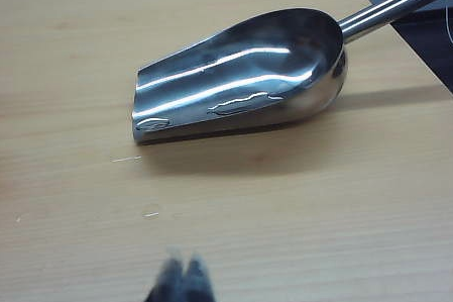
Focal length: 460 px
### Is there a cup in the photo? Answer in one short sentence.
No, there is no cup in view.

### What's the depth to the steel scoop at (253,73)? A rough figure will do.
Seen from the camera, the steel scoop at (253,73) lies at a depth of 36 cm.

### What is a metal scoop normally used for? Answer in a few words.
Scooping up loose or dry goods

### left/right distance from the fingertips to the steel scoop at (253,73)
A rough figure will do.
Relative to the jaws, the side-to-side position of the steel scoop at (253,73) is 2 cm to the right.

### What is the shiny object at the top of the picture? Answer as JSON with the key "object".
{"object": "metal scoop"}

